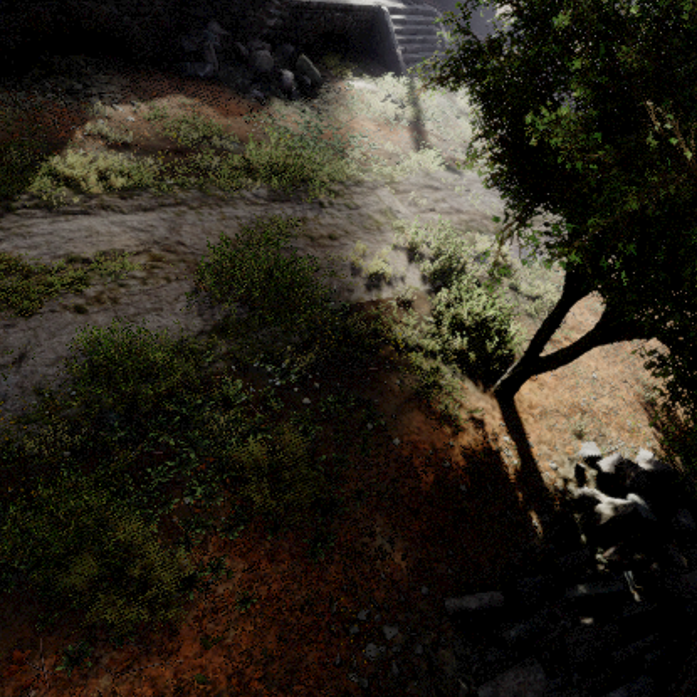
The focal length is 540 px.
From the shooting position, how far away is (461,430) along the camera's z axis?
7.86 meters

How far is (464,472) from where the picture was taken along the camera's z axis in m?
7.38

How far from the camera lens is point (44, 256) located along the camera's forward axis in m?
7.72

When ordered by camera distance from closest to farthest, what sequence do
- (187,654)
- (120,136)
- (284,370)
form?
1. (187,654)
2. (284,370)
3. (120,136)

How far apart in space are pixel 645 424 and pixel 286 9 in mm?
13825

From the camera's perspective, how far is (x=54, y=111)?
10.3m

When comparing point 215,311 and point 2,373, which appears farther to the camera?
point 215,311

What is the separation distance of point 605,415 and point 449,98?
13.7 m

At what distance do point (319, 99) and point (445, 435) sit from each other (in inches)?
428

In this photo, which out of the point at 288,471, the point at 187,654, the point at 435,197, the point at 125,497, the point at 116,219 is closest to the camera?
the point at 187,654

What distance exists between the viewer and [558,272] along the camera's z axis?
12.3 m

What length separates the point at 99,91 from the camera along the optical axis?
37.2ft

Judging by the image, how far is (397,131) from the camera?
15.1 meters

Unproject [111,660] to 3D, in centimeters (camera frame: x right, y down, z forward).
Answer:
(-191, 258, 493)

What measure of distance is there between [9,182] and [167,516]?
5.74 m

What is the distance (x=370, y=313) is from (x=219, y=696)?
570 cm

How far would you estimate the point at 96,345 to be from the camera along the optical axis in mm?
6420

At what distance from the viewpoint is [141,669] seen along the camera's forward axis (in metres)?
4.94

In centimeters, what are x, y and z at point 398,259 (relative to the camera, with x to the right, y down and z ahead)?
(104, -175, 1043)

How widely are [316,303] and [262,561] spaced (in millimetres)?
4100

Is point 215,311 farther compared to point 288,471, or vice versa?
point 215,311

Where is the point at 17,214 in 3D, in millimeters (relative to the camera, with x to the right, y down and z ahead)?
(-4485, -1878, 8071)

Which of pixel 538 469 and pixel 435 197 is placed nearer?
pixel 538 469
